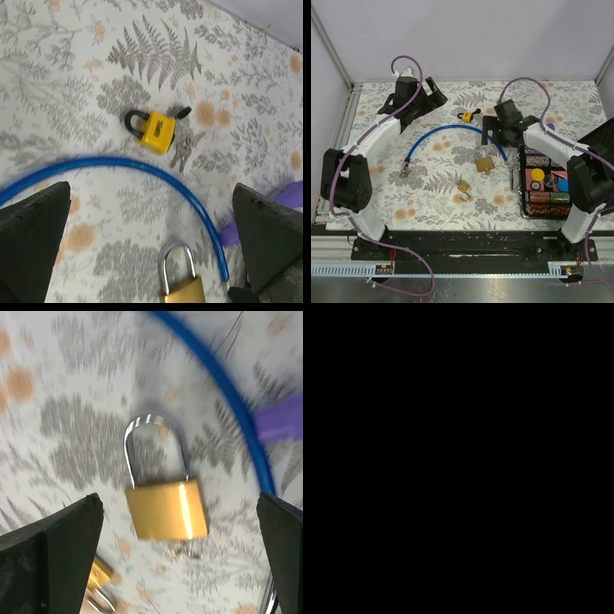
[INFO] 3D distance between the brass padlock located at (166,511) and the spot at (189,557): 6.0 centimetres
[INFO] greater camera distance (the spot at (262,469), the spot at (169,445)): the spot at (169,445)
[INFO] the spot at (170,455) camera range: 23.2 centimetres
[INFO] lens-to-brass padlock located at (166,511) distance: 22.8 centimetres
[INFO] the spot at (174,599) distance from lens: 27.5 centimetres
[INFO] measured distance the spot at (9,552) to the spot at (130,443): 17.3 centimetres
